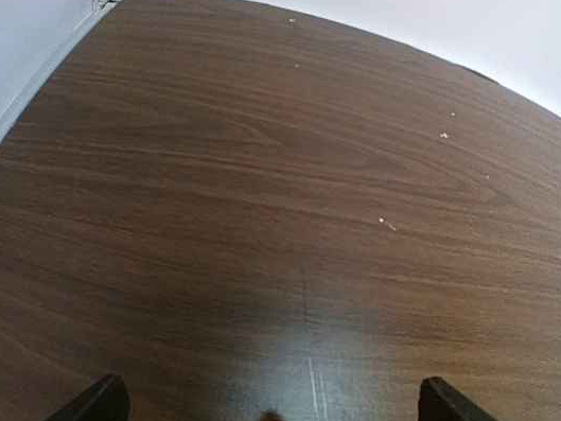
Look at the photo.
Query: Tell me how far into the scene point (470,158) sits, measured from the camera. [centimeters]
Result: 30.3 centimeters
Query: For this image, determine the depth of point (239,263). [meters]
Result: 0.193 meters
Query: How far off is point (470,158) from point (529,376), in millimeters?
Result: 199 millimeters
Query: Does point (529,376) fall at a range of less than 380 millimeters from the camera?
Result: Yes
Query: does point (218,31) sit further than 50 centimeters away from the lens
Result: No
